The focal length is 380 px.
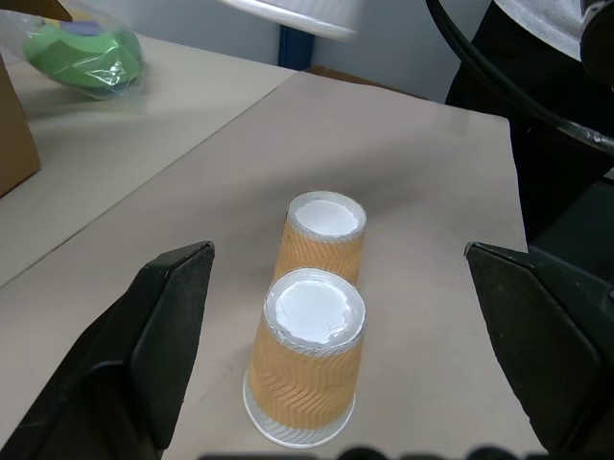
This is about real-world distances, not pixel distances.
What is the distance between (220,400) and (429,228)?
0.254 m

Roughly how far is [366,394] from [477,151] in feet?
1.365

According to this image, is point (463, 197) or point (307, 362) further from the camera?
point (463, 197)

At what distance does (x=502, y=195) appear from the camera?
0.444 metres

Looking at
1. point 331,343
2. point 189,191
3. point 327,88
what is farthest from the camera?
point 327,88

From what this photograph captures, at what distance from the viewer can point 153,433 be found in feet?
0.216

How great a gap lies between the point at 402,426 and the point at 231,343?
0.388 ft

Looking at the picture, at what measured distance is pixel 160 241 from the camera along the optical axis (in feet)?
1.061

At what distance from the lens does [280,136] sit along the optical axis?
0.500m

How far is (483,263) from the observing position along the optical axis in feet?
0.292

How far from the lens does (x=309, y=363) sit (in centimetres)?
17.5

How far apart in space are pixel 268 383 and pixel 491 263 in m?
0.140

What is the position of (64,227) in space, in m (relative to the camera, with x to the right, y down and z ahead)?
(-0.209, -0.003, 0.325)

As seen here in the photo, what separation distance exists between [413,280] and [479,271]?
233mm

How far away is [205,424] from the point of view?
0.211 metres

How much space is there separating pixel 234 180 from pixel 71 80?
0.271 m

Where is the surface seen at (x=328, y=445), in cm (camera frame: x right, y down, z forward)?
(1.2, 12.0, 20.9)

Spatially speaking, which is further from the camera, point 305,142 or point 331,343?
point 305,142

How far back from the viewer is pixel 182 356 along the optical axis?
0.078m

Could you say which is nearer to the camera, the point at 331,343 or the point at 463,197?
the point at 331,343

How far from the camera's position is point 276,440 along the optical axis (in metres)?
0.208

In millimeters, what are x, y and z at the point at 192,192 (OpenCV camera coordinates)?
(-115, -39, 384)

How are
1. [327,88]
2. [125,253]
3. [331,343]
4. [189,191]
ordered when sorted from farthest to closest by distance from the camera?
[327,88] → [189,191] → [125,253] → [331,343]
